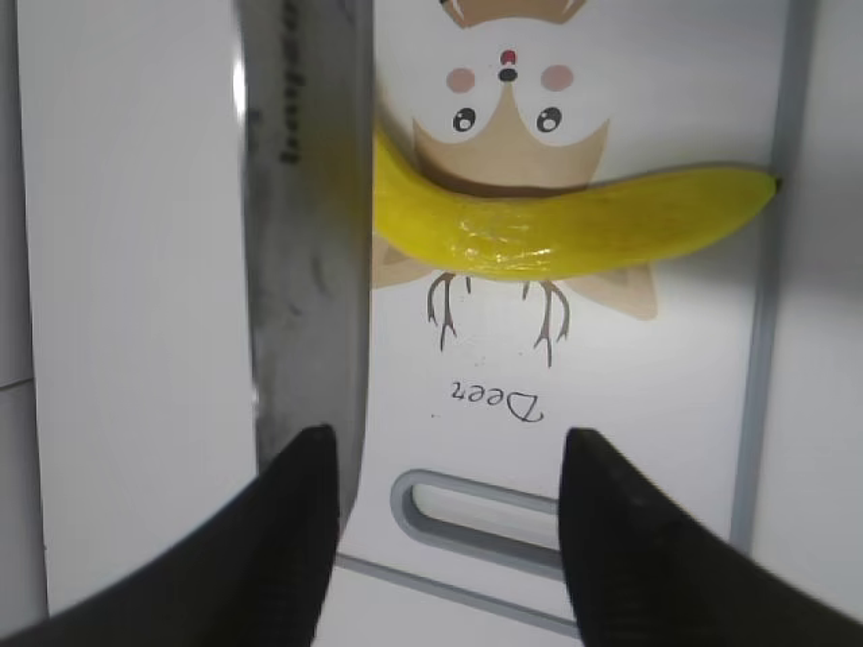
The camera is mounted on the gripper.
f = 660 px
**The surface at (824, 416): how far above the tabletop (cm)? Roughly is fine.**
Around 0 centimeters

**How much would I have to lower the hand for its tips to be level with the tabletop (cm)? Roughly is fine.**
Around 19 centimeters

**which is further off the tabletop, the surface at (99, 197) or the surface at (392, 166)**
The surface at (392, 166)

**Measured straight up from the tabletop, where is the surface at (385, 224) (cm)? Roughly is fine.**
Around 4 centimeters

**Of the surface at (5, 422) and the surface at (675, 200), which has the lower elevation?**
The surface at (5, 422)

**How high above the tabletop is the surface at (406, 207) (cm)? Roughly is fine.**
Around 4 centimeters

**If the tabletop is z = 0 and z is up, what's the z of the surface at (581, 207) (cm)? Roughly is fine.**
Around 4 centimeters

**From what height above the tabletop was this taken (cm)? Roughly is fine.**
Around 29 centimeters

